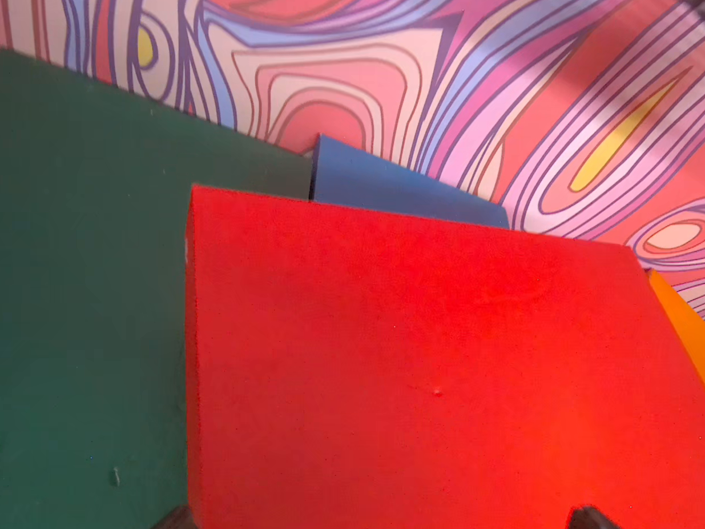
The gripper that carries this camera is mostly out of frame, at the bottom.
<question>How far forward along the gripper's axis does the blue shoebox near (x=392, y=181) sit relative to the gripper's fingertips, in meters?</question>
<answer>The blue shoebox near (x=392, y=181) is 0.385 meters ahead.</answer>
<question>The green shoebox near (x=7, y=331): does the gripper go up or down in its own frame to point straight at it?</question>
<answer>Move down.</answer>
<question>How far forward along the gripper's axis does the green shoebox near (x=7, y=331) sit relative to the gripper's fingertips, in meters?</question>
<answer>The green shoebox near (x=7, y=331) is 0.128 meters ahead.</answer>
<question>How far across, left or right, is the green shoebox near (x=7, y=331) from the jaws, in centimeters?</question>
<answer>21.2 centimeters to the left.</answer>
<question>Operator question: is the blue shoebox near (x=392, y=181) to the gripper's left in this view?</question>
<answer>No</answer>
